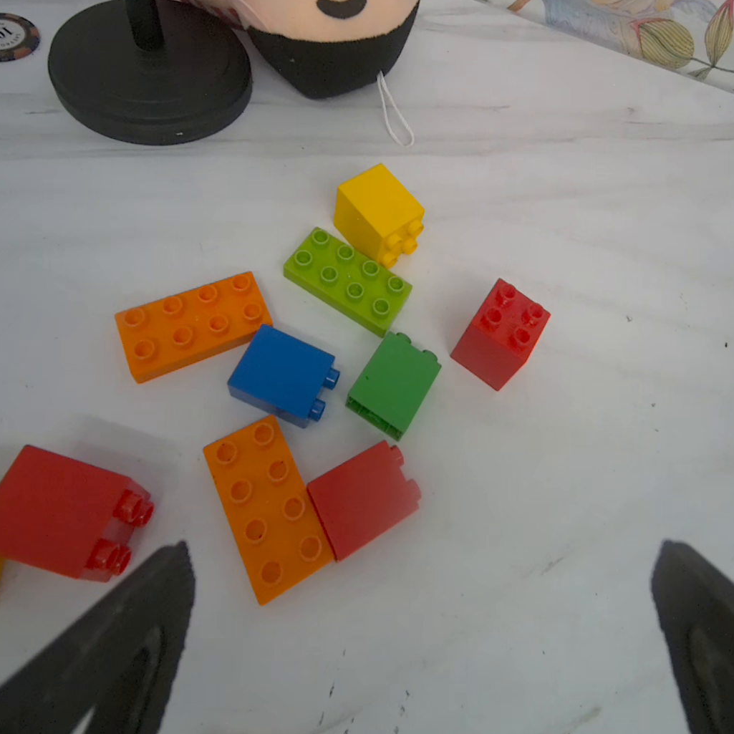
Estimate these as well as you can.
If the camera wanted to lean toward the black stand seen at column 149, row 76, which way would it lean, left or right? left
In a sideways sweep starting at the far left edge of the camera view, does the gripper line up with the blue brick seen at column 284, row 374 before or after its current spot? before
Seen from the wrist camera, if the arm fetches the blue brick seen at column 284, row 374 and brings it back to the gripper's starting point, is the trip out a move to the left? yes
